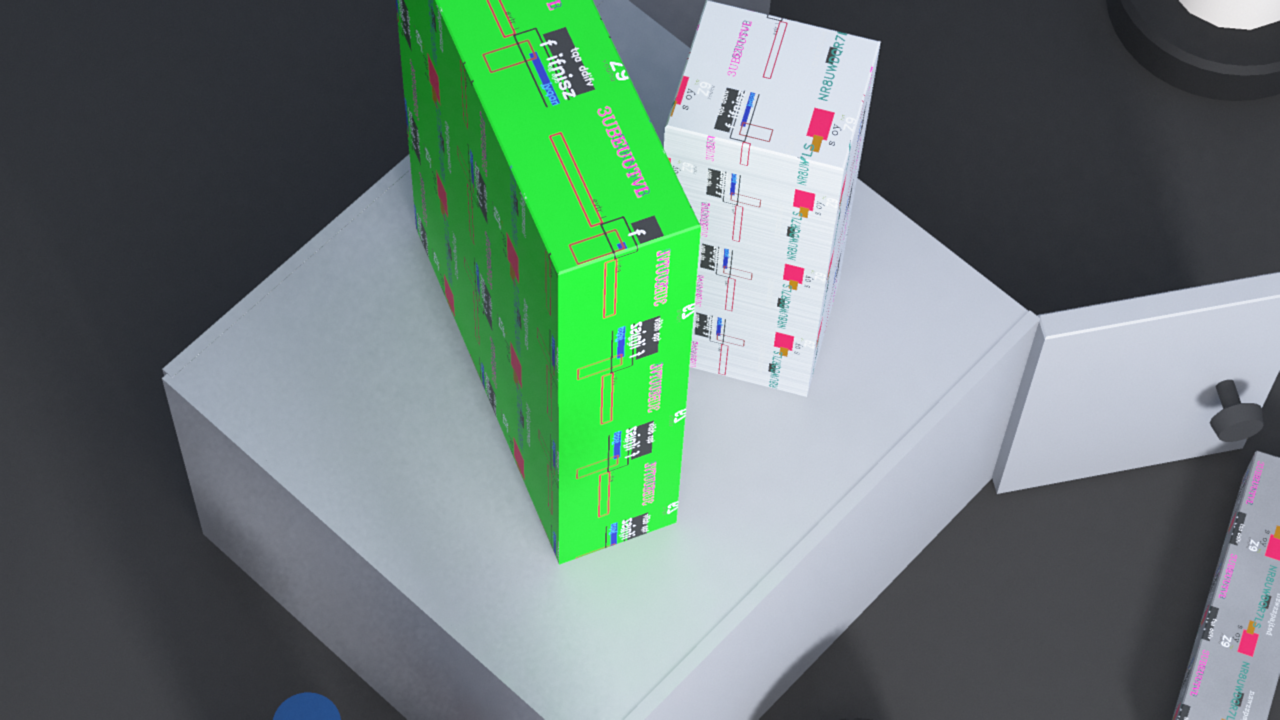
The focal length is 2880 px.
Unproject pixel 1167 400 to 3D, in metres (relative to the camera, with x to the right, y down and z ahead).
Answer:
(0.276, 0.021, 1.508)

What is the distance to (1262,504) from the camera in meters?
1.53

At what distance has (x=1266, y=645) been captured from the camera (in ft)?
4.91

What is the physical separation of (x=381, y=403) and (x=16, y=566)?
273mm

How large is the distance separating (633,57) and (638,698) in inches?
13.85

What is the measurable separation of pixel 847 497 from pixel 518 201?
303 mm

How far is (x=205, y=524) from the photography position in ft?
5.02

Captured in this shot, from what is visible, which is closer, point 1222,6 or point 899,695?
point 899,695

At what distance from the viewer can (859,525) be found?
4.592 feet

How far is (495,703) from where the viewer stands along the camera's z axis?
1356mm

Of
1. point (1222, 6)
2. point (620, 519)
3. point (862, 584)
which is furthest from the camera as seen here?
point (1222, 6)

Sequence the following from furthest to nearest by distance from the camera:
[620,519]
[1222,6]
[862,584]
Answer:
[1222,6]
[862,584]
[620,519]

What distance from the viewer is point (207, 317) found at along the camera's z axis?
1612 millimetres

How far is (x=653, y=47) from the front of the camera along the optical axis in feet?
4.88

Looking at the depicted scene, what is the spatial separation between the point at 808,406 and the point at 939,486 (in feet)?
0.41

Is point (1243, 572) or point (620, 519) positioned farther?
point (1243, 572)

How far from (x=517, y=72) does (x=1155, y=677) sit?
1.868 feet

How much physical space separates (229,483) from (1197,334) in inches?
19.28

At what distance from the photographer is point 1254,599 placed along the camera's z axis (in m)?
1.51

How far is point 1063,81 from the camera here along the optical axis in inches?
66.92

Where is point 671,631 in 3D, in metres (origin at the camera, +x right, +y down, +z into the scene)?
(0.015, 0.126, 1.335)

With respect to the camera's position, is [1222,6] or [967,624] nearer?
[967,624]

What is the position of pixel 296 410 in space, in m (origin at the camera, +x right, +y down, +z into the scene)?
(-0.165, 0.024, 1.384)
